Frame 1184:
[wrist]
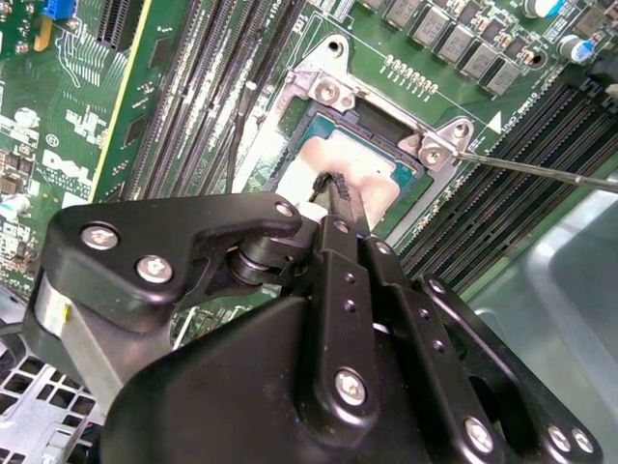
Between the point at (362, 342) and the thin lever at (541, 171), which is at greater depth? thin lever at (541, 171)
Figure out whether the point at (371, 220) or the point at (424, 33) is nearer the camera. point at (424, 33)
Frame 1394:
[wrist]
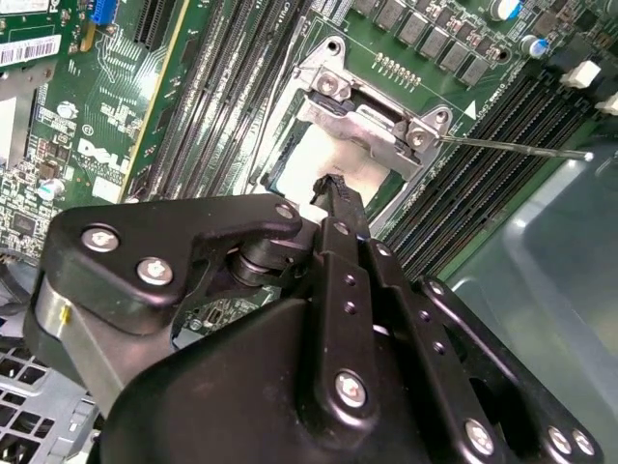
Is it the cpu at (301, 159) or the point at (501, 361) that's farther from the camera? cpu at (301, 159)
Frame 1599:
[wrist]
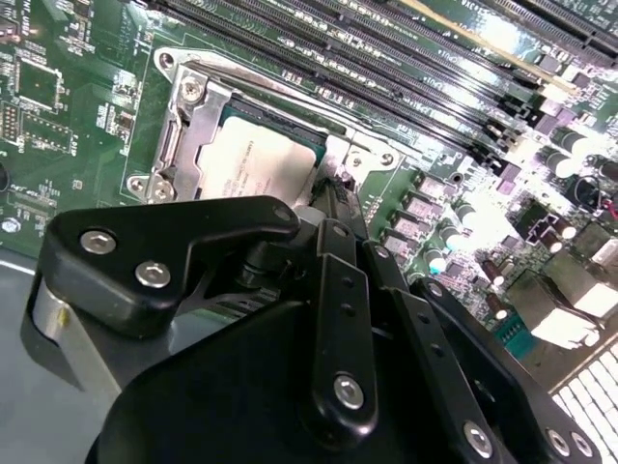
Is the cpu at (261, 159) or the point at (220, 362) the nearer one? point at (220, 362)
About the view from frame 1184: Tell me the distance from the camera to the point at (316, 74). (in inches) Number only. 5.4
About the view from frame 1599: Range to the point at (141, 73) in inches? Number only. 5.8
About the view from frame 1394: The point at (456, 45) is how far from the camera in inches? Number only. 5.9
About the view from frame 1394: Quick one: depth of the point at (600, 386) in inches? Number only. 4.9
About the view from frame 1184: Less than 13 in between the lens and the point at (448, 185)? yes
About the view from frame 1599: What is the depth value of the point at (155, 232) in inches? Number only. 3.3
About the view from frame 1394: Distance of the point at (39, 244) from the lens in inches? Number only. 8.6
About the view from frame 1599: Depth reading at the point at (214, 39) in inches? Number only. 5.5
